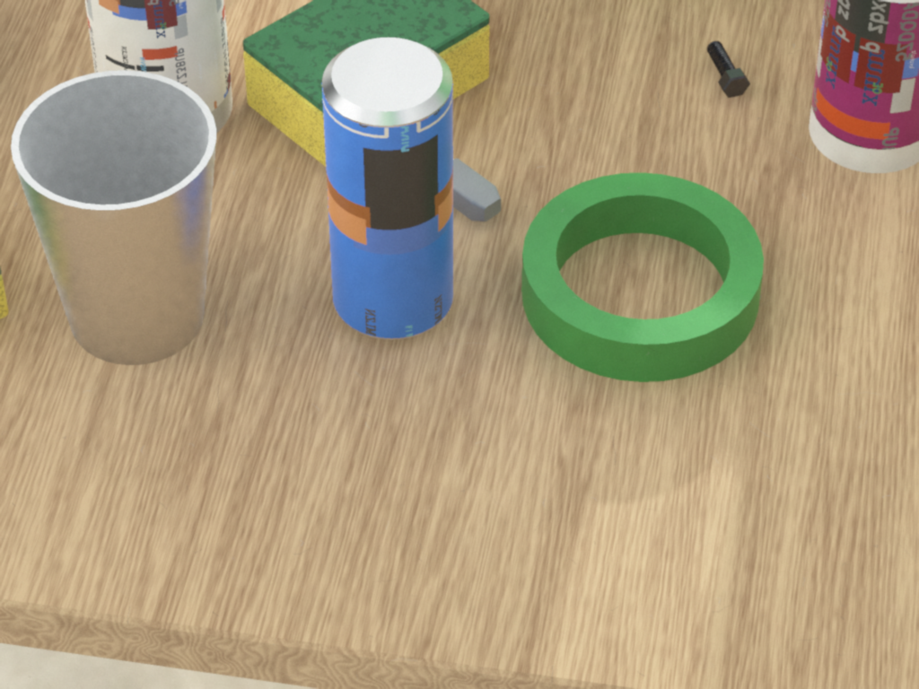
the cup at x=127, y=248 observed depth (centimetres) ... 109.0
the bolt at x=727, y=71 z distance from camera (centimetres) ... 126.5
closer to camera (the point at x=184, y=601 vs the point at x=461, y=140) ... point at x=184, y=601
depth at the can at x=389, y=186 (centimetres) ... 109.2
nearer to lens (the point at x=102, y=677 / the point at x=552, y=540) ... point at x=552, y=540
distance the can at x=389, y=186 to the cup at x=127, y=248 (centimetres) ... 11.0
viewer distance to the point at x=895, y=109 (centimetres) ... 120.7
